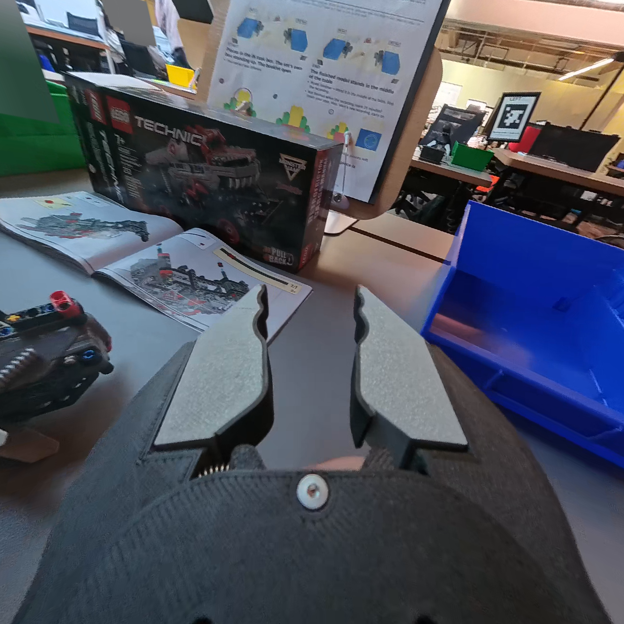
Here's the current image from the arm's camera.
**Question:** distance from camera to the partly built model located at x=50, y=354 in centimeters?
**Answer:** 14.0

**Question:** camera to the empty blue bin located at x=506, y=337 distance pls
In centimeters, please.
**Answer:** 31.8

**Question:** Tell me how far into the scene pixel x=31, y=403 sits, measured from the camera. In centimeters, please.
**Answer:** 13.9

**Question:** how far away is pixel x=2, y=324 from the camera in this shot
In centimeters, please.
**Answer:** 14.1

